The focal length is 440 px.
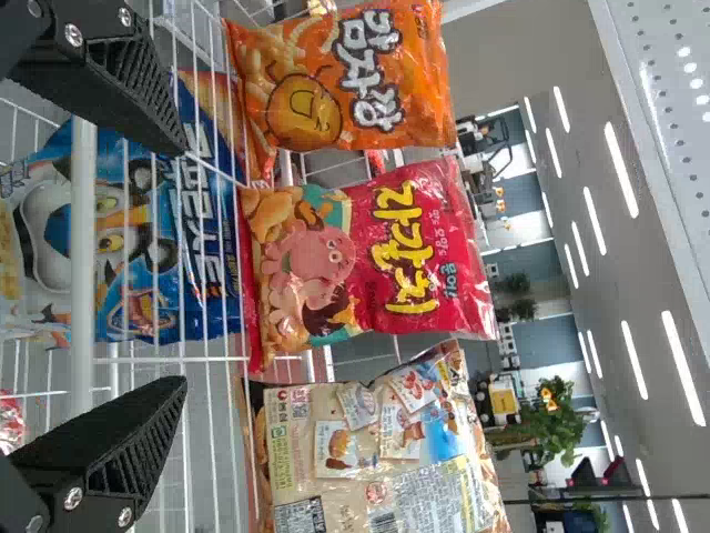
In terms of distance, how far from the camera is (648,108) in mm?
360

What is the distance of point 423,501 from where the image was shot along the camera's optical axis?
0.33m

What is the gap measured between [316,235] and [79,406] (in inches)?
8.13

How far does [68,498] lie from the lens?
0.08 metres

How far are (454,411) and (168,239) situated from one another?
299mm

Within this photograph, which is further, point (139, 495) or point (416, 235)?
point (416, 235)

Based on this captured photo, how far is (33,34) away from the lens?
89 mm

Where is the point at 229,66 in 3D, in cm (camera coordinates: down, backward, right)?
(-19.0, -41.6, -12.5)

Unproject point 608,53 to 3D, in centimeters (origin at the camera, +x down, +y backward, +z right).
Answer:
(-18.5, -38.1, 21.9)

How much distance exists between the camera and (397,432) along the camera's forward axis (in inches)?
13.24

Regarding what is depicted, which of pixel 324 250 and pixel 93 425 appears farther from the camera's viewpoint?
pixel 324 250

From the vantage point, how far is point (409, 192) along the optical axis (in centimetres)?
38.0

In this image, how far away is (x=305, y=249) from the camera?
36.7cm

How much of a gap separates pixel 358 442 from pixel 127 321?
0.24 m

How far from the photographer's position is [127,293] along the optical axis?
1.301ft

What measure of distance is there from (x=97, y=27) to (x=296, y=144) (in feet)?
1.06

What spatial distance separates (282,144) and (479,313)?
0.24 meters

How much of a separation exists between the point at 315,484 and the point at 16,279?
0.34 m

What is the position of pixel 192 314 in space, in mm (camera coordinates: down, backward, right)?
(48, -409, -157)

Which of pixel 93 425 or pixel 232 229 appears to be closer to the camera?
pixel 93 425

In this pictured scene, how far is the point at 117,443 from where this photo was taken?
0.319ft
